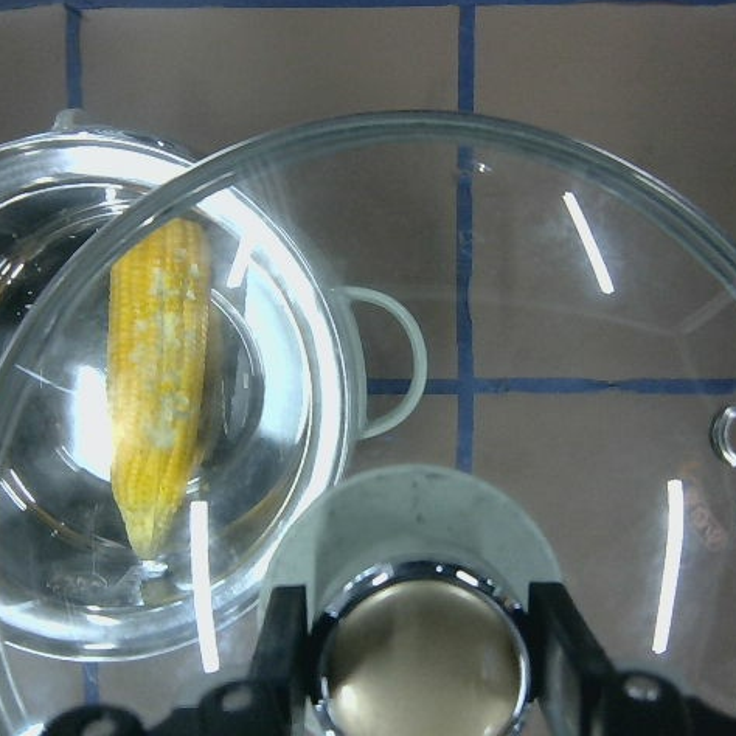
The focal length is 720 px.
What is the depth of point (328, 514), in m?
0.159
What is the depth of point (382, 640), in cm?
13.4
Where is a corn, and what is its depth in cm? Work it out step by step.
Location: (162, 278)
Edge pixels: (107, 386), (202, 390)
Apparent span = √((202 − 107)² + (390 − 386)²) = 95 px
Actual span ≈ 4.6 cm
Depth = focal length × actual span / apparent span = 720 × 4.6 / 95 = 34.9 cm
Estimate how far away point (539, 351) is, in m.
0.453
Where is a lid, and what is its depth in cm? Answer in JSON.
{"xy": [624, 379], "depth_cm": 45.3}
